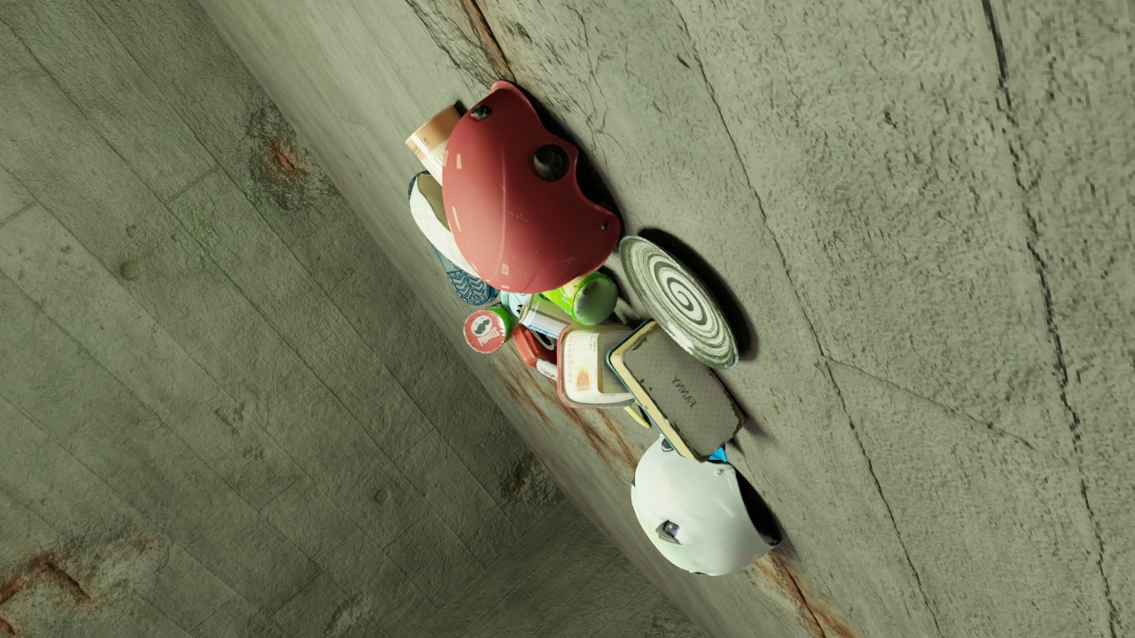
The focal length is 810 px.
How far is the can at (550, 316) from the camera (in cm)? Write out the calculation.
Edges: (524, 297), (567, 326)
Physical size across the view ≈ 7.2 cm
Size in pixels = √((567 − 524)² + (326 − 297)²) = 52 px
Depth = focal length × physical size / size in pixels = 810 × 7.2 / 52 = 112.2 cm
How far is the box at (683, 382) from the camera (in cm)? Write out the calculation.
Edges: (631, 334), (723, 445)
Physical size across the view ≈ 17.4 cm
Size in pixels = √((723 − 631)² + (445 − 334)²) = 144 px
Depth = focal length × physical size / size in pixels = 810 × 17.4 / 144 = 97.9 cm
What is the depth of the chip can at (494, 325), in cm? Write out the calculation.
Edges: (470, 346), (508, 308)
Physical size across the view ≈ 9.4 cm
Size in pixels = √((508 − 470)² + (346 − 308)²) = 54 px
Depth = focal length × physical size / size in pixels = 810 × 9.4 / 54 = 141.0 cm
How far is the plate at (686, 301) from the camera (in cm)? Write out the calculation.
Edges: (620, 240), (737, 363)
Physical size across the view ≈ 17.9 cm
Size in pixels = √((737 − 620)² + (363 − 240)²) = 170 px
Depth = focal length × physical size / size in pixels = 810 × 17.9 / 170 = 85.3 cm
